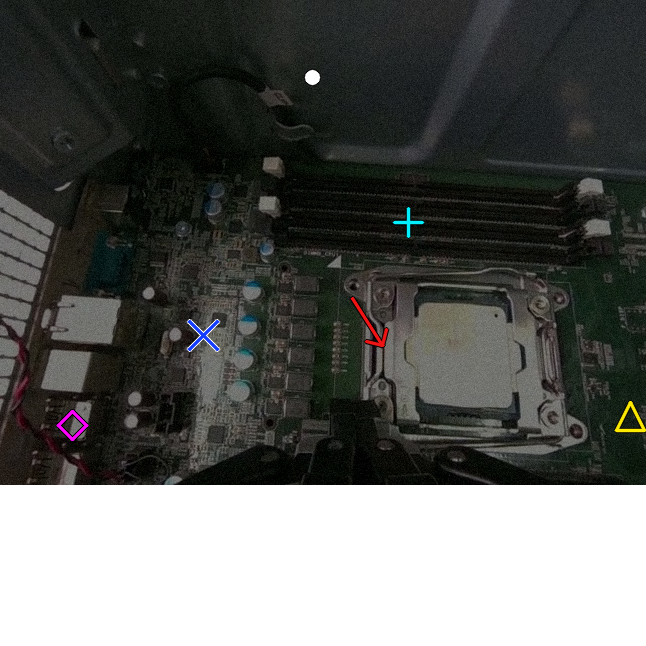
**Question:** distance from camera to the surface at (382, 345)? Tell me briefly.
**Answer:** 16.9 cm or so.

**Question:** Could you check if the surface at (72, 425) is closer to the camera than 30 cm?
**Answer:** yes

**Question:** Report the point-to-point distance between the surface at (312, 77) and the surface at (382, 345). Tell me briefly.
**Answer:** Somewhere around 11.2 cm.

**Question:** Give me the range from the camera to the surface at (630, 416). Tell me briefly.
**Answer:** Estimated at 16.7 cm.

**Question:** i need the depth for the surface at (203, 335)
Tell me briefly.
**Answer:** Roughly 17.4 cm.

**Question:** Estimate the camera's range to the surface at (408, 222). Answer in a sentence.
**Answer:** Its depth is about 18.9 cm.

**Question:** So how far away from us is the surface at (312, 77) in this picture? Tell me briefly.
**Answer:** About 15.5 cm from the camera.

